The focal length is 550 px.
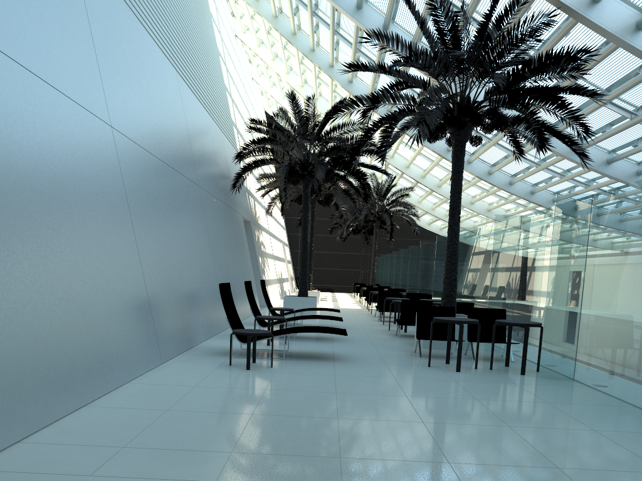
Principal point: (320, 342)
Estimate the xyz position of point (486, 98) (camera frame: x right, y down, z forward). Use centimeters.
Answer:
(321, -474, 1063)

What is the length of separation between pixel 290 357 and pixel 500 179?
16.8 metres

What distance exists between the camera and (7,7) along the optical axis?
5.11 m

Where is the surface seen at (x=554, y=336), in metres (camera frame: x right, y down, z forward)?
(3.37, -0.09, 7.90)

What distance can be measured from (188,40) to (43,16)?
30.7ft

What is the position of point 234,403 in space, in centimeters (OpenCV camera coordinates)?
(-90, 64, 564)

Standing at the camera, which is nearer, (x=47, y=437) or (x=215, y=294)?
(x=47, y=437)

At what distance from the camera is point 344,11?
621 inches

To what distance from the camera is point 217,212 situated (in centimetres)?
1409

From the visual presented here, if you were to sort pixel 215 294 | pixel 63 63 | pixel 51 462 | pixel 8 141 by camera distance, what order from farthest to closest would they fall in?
pixel 215 294 > pixel 63 63 > pixel 8 141 > pixel 51 462

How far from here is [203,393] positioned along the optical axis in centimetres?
607

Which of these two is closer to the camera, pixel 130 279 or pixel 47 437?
pixel 47 437

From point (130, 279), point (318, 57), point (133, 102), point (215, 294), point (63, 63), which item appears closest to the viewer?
point (63, 63)

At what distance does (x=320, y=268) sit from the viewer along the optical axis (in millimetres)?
41281

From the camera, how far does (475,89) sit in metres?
16.0

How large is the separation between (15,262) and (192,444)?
212cm

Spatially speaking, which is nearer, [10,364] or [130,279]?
[10,364]

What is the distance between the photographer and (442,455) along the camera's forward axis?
4.30 meters

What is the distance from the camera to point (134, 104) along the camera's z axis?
337 inches

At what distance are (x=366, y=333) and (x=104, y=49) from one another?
788 cm

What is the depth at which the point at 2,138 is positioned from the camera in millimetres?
4644

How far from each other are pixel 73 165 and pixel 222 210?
8.99 m

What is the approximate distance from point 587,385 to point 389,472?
4893mm
